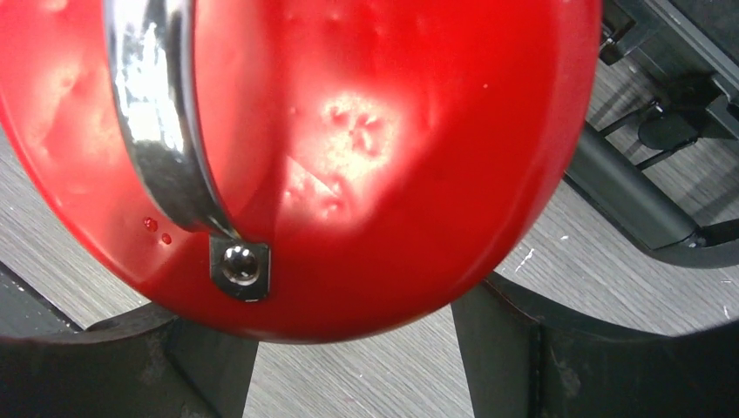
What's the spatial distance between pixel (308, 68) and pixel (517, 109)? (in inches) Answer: 1.3 inches
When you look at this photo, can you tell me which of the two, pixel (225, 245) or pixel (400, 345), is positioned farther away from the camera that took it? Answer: pixel (400, 345)
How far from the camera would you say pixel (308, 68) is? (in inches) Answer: 2.3 inches
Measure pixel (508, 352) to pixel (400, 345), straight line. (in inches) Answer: 6.6 inches
